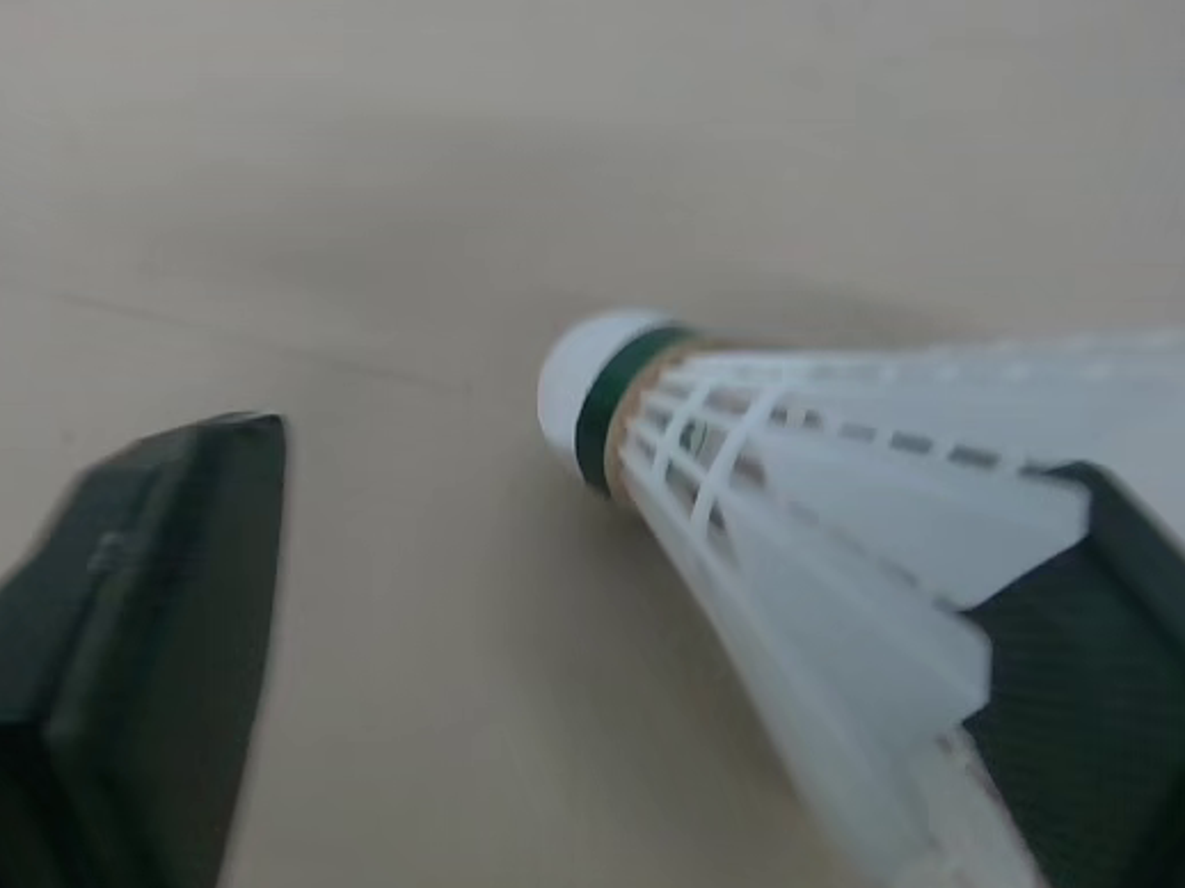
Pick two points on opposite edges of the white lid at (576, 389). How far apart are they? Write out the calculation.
True span ≈ 2.2 cm
Endpoints: (547, 436), (628, 308)
Span in the image = √((628 - 547)² + (436 - 308)²) = 151 px
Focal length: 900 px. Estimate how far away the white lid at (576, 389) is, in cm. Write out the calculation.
Depth = focal length × true span / span in the image = 900 × 2.2 / 151 = 13.1 cm
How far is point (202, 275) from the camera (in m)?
0.18
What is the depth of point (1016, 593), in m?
0.07
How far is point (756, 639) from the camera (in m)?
0.08
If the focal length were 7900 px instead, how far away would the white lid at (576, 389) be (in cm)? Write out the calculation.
Depth = focal length × true span / span in the image = 7900 × 2.2 / 151 = 115.1 cm
